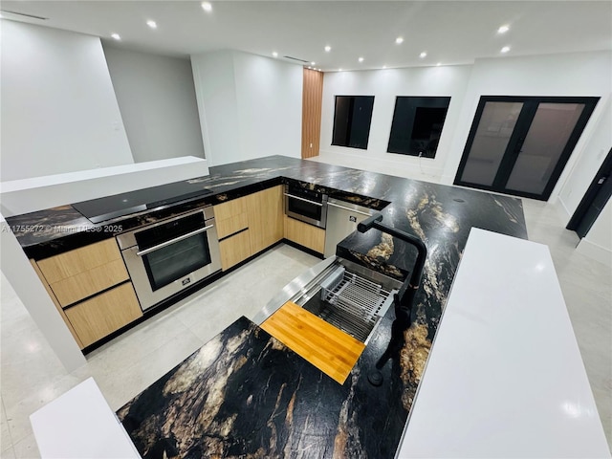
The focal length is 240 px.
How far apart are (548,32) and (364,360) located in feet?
15.5

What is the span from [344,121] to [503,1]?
5.67 m

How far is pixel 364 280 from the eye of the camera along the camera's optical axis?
1.40m

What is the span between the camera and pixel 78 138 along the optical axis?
12.7ft

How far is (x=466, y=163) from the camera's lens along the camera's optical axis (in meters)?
5.33

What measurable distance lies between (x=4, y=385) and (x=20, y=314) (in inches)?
29.4

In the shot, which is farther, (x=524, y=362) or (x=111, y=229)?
(x=111, y=229)

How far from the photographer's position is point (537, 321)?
77cm

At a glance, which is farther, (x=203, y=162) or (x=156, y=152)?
(x=156, y=152)

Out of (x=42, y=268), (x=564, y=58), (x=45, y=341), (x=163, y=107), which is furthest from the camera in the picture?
(x=163, y=107)

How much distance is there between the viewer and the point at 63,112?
12.1 feet

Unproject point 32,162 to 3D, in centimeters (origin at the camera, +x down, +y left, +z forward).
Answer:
(-102, 415, 361)

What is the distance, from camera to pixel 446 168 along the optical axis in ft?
18.4

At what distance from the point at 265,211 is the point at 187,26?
9.34 feet

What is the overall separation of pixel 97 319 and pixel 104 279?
311 millimetres

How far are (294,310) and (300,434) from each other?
60cm

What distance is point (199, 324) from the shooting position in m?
1.97

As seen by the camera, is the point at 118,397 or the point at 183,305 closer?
the point at 118,397

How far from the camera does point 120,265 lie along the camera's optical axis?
162 cm

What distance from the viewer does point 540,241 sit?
135 inches

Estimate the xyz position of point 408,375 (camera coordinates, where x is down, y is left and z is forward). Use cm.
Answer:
(41, -29, 67)

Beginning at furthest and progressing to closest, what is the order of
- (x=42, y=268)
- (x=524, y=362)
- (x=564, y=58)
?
(x=564, y=58), (x=42, y=268), (x=524, y=362)

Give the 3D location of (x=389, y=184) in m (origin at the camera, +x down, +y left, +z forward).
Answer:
(-0.47, -0.86, 2.44)
